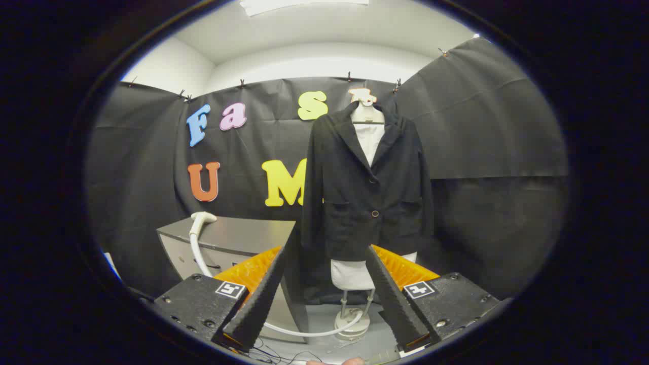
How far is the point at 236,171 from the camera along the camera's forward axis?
0.839 m

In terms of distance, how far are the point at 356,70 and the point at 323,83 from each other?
12.31 inches

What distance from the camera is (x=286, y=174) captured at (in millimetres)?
879

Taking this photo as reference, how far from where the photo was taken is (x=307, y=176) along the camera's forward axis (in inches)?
22.03

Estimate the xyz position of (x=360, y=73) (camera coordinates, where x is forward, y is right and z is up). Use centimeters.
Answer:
(89.9, 22.7, 93.6)

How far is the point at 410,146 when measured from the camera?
20.61 inches

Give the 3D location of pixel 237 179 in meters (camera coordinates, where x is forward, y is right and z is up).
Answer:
(0.844, -0.536, 0.036)

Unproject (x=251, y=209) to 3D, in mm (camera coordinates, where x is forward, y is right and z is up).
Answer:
(869, -451, -161)

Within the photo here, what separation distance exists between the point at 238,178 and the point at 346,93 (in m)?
0.914

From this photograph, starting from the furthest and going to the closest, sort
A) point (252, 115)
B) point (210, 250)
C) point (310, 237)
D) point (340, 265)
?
point (252, 115), point (310, 237), point (340, 265), point (210, 250)

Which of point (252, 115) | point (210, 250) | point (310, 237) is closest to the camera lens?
point (210, 250)

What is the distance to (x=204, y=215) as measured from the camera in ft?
1.667

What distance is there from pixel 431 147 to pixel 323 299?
4.548ft

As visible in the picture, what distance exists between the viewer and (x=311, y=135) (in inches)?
22.07

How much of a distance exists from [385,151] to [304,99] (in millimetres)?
689

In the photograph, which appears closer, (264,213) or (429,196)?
(429,196)

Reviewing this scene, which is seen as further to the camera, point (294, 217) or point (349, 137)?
point (294, 217)

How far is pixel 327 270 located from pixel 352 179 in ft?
2.558

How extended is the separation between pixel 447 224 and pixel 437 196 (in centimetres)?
16.7

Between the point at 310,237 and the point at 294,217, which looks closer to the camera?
the point at 310,237

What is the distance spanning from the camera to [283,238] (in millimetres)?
507

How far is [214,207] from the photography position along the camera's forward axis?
2.738 ft

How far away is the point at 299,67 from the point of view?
865mm
